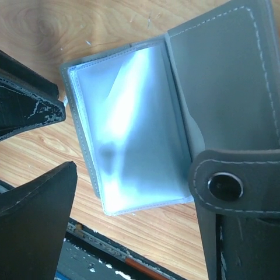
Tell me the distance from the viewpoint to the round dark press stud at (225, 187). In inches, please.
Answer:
About 2.6 in from the camera.
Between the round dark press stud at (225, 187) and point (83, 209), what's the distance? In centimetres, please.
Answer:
Just about 18.3 cm.
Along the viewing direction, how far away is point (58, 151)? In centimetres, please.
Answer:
The camera is 21.6 cm from point (58, 151).
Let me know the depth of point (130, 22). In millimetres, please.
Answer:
It's 144 mm away.
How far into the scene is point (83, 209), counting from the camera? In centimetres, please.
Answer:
Maybe 22.7 cm.
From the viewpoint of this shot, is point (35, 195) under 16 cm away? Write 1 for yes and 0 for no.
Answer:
1
